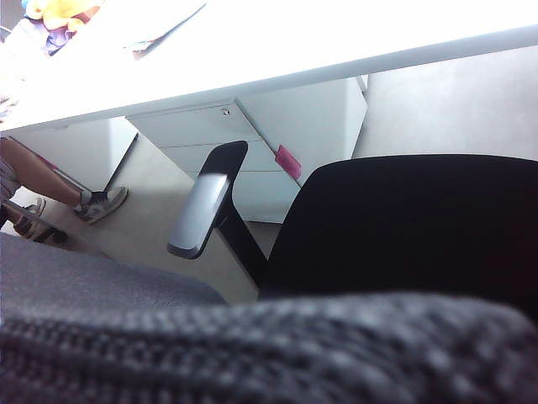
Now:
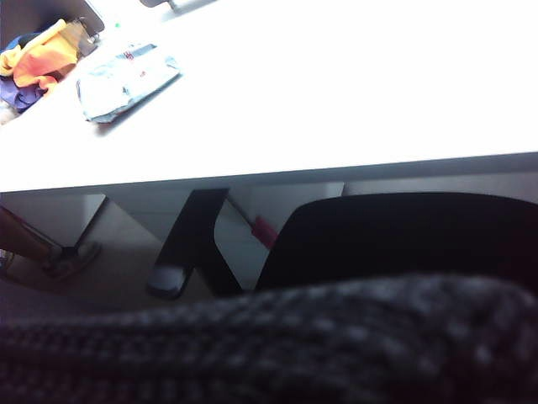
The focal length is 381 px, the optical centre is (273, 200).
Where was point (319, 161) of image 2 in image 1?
[344, 57]
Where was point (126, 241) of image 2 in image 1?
[152, 185]
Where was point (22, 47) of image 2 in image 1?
out of view
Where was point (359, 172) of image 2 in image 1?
[381, 63]
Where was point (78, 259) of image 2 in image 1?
[108, 203]
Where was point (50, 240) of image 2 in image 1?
[81, 185]
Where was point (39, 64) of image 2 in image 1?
[67, 6]
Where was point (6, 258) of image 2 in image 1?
[38, 206]
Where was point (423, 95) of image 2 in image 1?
out of view
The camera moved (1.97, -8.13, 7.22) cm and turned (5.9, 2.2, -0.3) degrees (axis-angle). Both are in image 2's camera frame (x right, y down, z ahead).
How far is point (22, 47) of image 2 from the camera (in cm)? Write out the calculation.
Match in image 1: out of view, so can't triangulate
Depth by eye ≈ 126.7 cm
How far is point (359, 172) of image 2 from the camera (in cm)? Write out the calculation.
Match in image 1: (381, 63)
Lens distortion: small
Without the rotation = (381, 63) rotated by (-5.9, -2.2, 0.3) degrees = (363, 107)
Parallax in y = 107 − 172 = -65 px
Pixels from centre = 107 − 200 = -93 px
Depth = (focal length × move down − pixels from centre × move ahead) / parallax = (381 × (-8.13) − (-93) × 7.22) / (-65) = (-3097.53 − (-671.46)) / (-65) = -2426.07 / (-65) = 37.3 cm
